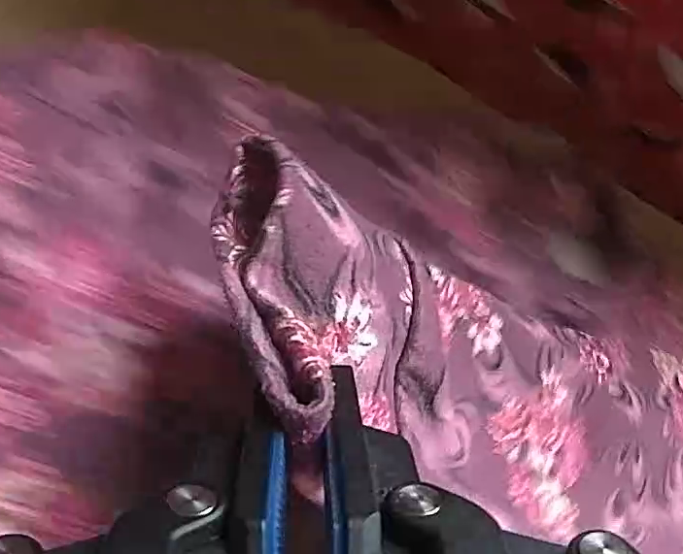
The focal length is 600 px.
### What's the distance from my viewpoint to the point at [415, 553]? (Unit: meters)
0.077m, roughly.

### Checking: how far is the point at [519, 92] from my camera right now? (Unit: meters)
Its depth is about 0.286m.

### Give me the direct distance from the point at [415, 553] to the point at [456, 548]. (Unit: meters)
Estimated: 0.008m.

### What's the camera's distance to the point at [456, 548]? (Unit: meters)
The depth is 0.072m.

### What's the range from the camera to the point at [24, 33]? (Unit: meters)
Depth: 0.203m.

